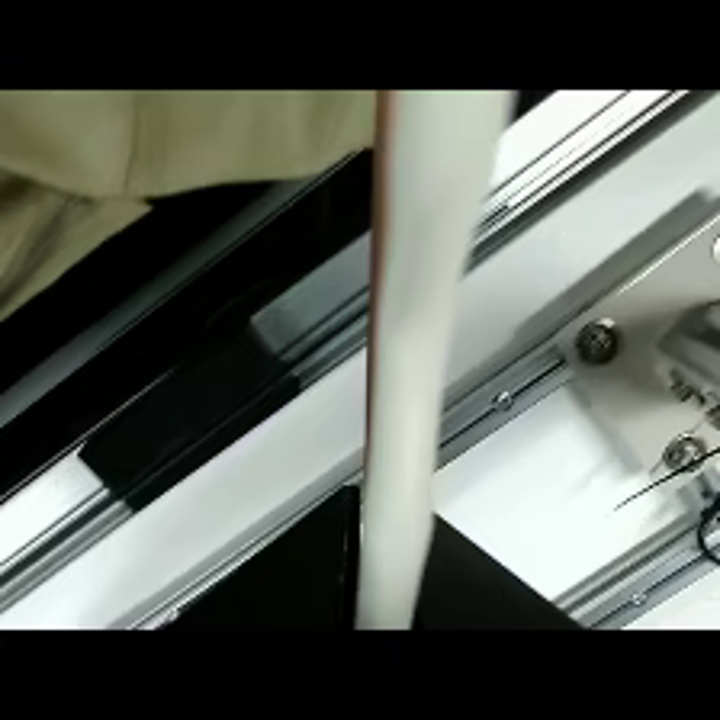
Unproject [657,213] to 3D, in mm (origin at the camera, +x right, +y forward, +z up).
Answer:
(141, 338, 70)

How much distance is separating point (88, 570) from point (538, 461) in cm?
22.8

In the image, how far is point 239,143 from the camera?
322 millimetres

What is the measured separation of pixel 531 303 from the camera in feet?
1.146

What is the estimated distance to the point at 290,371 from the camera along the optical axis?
359mm

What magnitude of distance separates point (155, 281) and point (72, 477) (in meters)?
0.108

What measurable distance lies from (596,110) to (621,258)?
2.55 inches

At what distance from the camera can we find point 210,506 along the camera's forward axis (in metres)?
0.375

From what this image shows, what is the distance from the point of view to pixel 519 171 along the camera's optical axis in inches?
13.32

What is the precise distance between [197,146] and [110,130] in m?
0.035

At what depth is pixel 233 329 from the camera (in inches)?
13.90

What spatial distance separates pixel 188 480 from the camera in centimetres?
37.1

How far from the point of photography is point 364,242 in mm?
348

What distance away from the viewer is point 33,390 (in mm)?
368

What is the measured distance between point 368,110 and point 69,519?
0.242 meters

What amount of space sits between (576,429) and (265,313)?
0.157 m

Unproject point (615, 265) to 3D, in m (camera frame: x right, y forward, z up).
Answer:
(0.125, 0.344, 0.048)

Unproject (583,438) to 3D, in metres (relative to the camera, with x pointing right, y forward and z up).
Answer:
(0.118, 0.369, -0.031)
